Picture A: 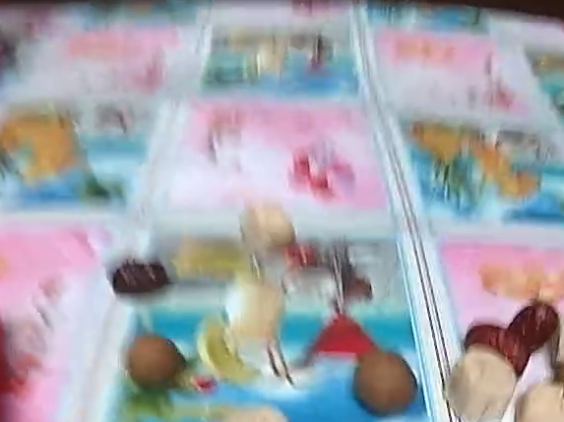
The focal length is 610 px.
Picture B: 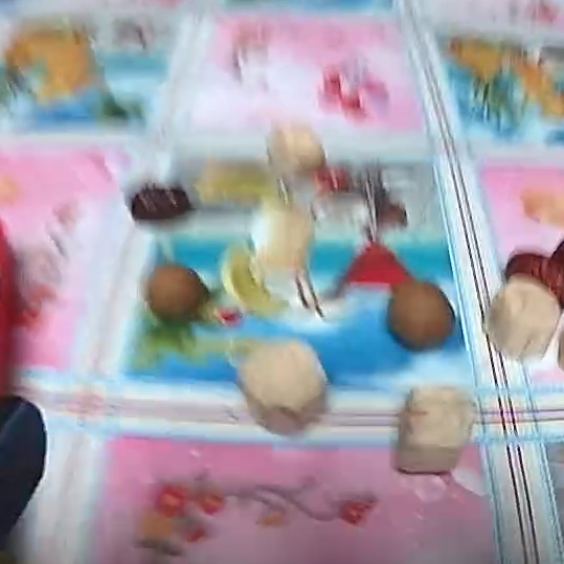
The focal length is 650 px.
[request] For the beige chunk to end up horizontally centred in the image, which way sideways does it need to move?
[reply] Left
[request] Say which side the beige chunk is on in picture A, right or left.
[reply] Right
